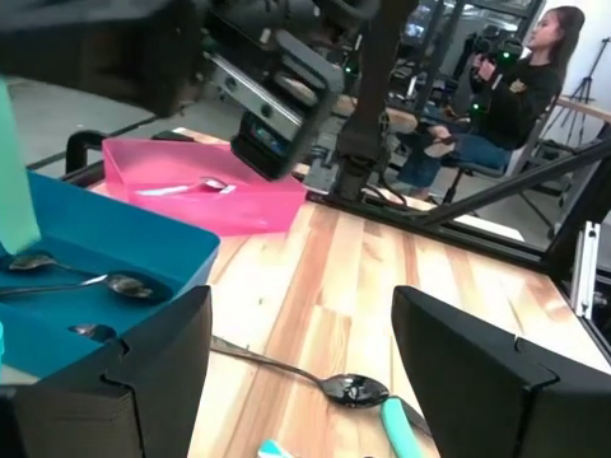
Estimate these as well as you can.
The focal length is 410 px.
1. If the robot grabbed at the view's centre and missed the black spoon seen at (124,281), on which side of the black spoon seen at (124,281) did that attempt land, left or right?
right
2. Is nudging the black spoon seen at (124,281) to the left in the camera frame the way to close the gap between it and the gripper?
no
